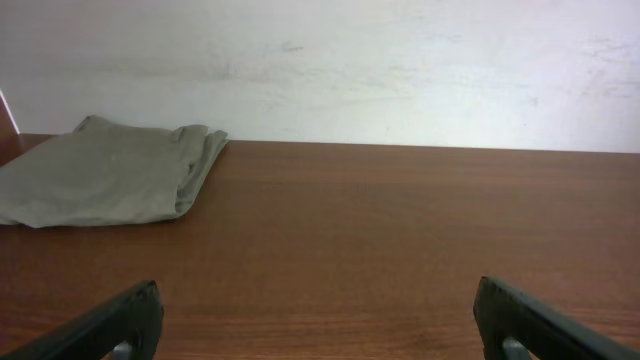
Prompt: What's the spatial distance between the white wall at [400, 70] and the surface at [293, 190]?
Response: 28.9 cm.

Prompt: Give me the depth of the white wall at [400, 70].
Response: 56.7 cm.

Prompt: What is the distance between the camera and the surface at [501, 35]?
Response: 53.9 cm.

